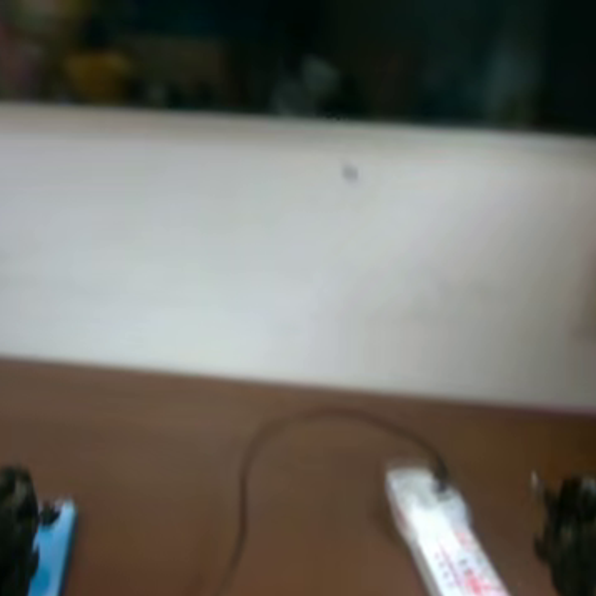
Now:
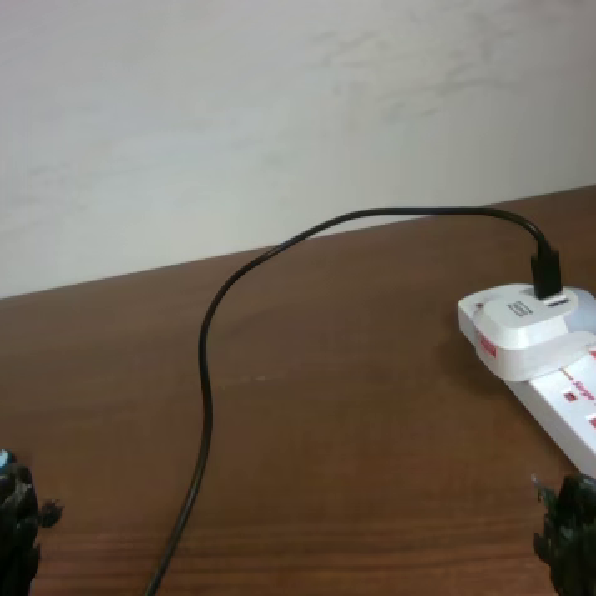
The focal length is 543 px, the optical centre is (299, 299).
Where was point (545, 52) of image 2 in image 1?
[480, 314]
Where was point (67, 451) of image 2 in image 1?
[116, 511]
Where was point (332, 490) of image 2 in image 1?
[293, 580]
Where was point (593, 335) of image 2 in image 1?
[458, 522]
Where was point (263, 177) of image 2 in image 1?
[276, 333]
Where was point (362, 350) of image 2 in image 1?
[322, 488]
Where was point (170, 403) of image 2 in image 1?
[189, 493]
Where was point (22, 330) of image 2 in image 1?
[67, 396]
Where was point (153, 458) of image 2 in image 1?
[179, 532]
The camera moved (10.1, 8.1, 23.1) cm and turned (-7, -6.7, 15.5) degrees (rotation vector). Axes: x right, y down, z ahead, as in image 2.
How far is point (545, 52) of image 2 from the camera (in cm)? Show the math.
Same point in image 1: (480, 314)
Lens distortion: small
Corrected for the turn = (480, 314) rotated by (7, 6.7, -15.5) degrees = (543, 187)
Disparity in y = 187 - 52 = 135 px
Pixels from centre = 187 - 299 = -112 px
Depth = (focal length · move down - pixels from centre · move ahead) / disparity = (543 · 8.1 - (-112) · 23.1) / 135 = (4398.3 - (-2587.2)) / 135 = 6985.5 / 135 = 51.7 cm
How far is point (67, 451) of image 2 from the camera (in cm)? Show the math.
Same point in image 1: (116, 511)
Lens distortion: small
Corrected for the turn = (116, 511) rotated by (7, 6.7, -15.5) degrees = (240, 464)
Disparity in x = 240 - 67 = 173 px
Pixels from centre = 240 - 299 = -59 px
Depth = (focal length · move right - pixels from centre · move ahead) / disparity = (543 · 10.1 - (-59) · 23.1) / 173 = (5484.3 - (-1362.9)) / 173 = 6847.2 / 173 = 39.6 cm
